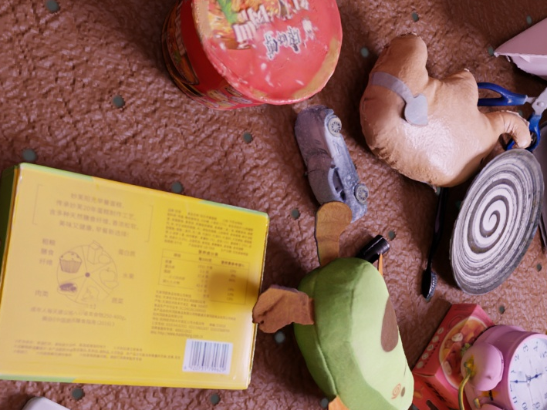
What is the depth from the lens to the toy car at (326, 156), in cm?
69.9
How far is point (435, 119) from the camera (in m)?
0.732
